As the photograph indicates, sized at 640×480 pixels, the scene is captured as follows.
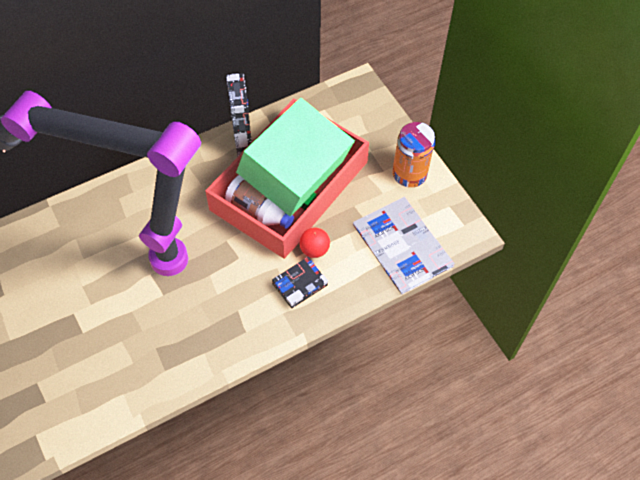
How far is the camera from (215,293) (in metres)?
1.694

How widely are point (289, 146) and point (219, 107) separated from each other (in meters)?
0.631

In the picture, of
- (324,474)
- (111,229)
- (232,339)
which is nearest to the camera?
(232,339)

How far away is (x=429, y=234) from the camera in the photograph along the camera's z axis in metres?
1.755

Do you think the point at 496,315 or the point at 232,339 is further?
the point at 496,315

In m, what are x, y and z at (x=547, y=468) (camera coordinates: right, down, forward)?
(0.662, 0.665, 2.460)

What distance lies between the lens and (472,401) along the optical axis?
255.8cm

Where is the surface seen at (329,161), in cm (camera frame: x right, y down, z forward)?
(1.9, -15.7, 169.6)

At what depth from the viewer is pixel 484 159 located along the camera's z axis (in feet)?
7.218

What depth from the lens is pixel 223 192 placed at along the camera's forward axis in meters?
1.788

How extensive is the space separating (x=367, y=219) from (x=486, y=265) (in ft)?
2.649

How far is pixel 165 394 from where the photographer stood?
1589 mm

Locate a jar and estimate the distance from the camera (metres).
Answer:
(413, 154), 1.717 metres

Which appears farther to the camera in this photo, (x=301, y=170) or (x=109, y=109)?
(x=109, y=109)

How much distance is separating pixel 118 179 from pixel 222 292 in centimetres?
36.2

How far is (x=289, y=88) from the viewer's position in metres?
2.346

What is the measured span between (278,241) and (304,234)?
57 millimetres

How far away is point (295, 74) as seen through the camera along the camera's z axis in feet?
7.578
